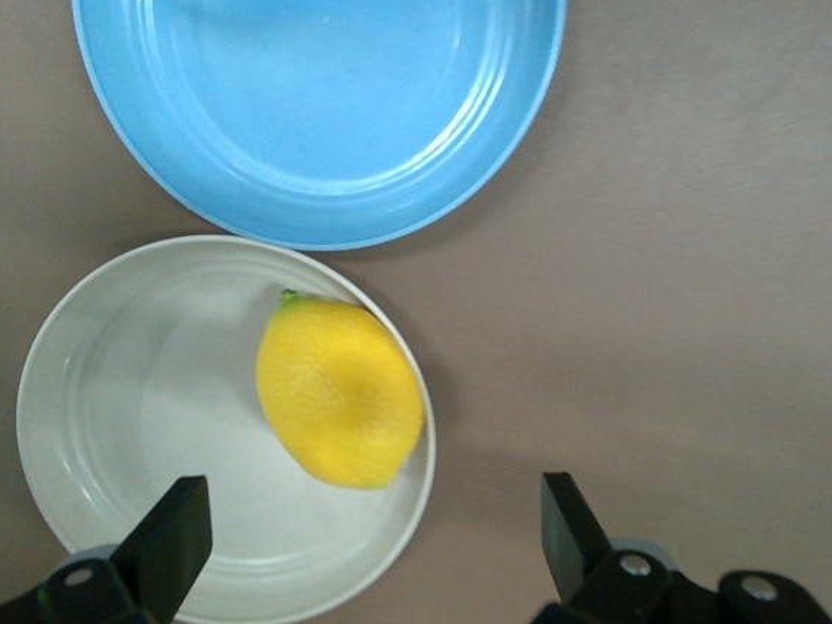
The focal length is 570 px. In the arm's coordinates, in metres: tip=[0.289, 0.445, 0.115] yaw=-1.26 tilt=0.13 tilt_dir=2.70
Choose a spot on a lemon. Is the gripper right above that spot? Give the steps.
Lemon: at (338, 391)
Spot straight below the gripper: (401, 387)
Error right in the image ≈ -0.023 m
Error up in the image ≈ 0.004 m
Image right, in the arm's axes = (cos(yaw), sin(yaw)) = (cos(-1.26), sin(-1.26)) = (0.306, -0.952)
Image up, in the arm's axes = (-sin(yaw), cos(yaw)) = (0.952, 0.306)
Move = error right * image right + error up * image up = -0.023 * (0.306, -0.952) + 0.004 * (0.952, 0.306) = (-0.003, 0.023) m
Target = tip + move = (0.289, 0.445) + (-0.003, 0.023) = (0.286, 0.468) m
Distance to move = sqrt((-0.003)^2 + 0.023^2) = 0.023 m
Lined up (within 0.02 m)? 0.023 >= 0.02, so no
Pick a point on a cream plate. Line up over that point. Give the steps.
Cream plate: at (134, 391)
Spot straight below the gripper: (401, 387)
Error right in the image ≈ -0.131 m
Error up in the image ≈ -0.017 m
Image right, in the arm's axes = (cos(yaw), sin(yaw)) = (cos(-1.26), sin(-1.26)) = (0.306, -0.952)
Image up, in the arm's axes = (-sin(yaw), cos(yaw)) = (0.952, 0.306)
Move = error right * image right + error up * image up = -0.131 * (0.306, -0.952) + (-0.017) * (0.952, 0.306) = (-0.056, 0.120) m
Target = tip + move = (0.289, 0.445) + (-0.056, 0.120) = (0.233, 0.565) m
Distance to move = sqrt((-0.056)^2 + 0.120^2) = 0.132 m
Already lined up (within 0.02 m)? 0.132 >= 0.02, so no
